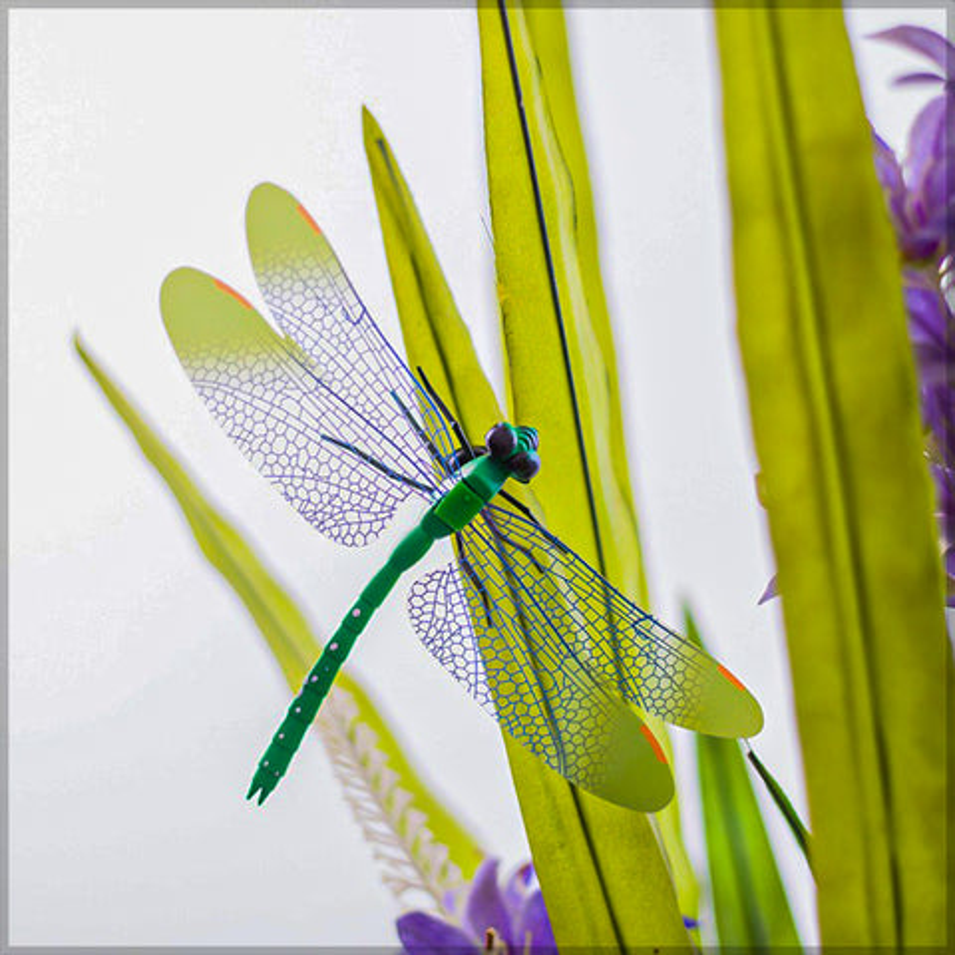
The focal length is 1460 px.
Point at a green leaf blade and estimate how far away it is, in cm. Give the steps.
Position in the image: (277, 605)
Edges: (80, 343), (468, 874)
Size in pixels = √((468 − 80)² + (874 − 343)²) = 658 px
Real size ≈ 12.0 cm
Distance from the camera = focal length × real size ÷ size in pixels = 1460 × 12.0 ÷ 658 = 26.6 cm
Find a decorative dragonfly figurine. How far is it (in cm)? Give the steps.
Position in the image: (424, 454)
Edges: (191, 269), (669, 794)
Size in pixels = √((669 − 191)² + (794 − 269)²) = 710 px
Real size ≈ 11.6 cm
Distance from the camera = focal length × real size ÷ size in pixels = 1460 × 11.6 ÷ 710 = 23.9 cm
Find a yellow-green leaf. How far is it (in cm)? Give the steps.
Position in the image: (597, 315)
Edges: (550, 12), (693, 912)
Size in pixels = √((693 − 550)² + (912 − 12)²) = 911 px
Real size ≈ 15.1 cm
Distance from the camera = focal length × real size ÷ size in pixels = 1460 × 15.1 ÷ 911 = 24.2 cm
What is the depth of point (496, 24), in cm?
22.1
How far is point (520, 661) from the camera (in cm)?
22.5
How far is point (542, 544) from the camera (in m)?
0.225
